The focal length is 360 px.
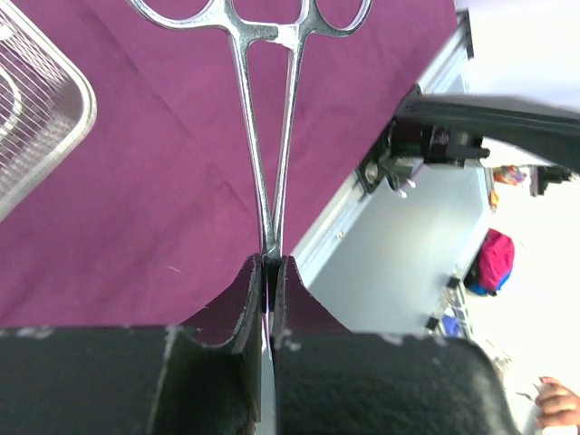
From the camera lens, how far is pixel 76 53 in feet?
0.846

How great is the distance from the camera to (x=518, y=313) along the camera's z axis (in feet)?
4.630

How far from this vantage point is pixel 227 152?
36.2 centimetres

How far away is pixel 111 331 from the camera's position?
0.034 m

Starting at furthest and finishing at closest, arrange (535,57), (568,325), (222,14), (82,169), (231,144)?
1. (568,325)
2. (535,57)
3. (231,144)
4. (82,169)
5. (222,14)

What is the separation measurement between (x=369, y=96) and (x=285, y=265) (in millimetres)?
439

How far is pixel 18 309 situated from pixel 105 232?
3.22 inches

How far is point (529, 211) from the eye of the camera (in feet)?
4.570

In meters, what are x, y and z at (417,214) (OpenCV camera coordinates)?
(0.247, -0.014, 0.680)

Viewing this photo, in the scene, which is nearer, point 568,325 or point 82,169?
point 82,169

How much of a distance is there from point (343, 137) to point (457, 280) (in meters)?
0.574

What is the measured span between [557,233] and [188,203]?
1.497 metres

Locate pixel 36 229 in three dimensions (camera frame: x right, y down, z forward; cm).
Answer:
(-18.7, 0.6, 26.2)

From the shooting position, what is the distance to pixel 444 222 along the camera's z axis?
780 millimetres

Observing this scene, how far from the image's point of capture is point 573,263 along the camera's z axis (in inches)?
51.39

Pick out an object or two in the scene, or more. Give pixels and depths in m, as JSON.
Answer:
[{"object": "forceps", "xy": [263, 33], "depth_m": 0.119}]

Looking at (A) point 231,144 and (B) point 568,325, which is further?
(B) point 568,325

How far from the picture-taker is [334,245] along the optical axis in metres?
0.521
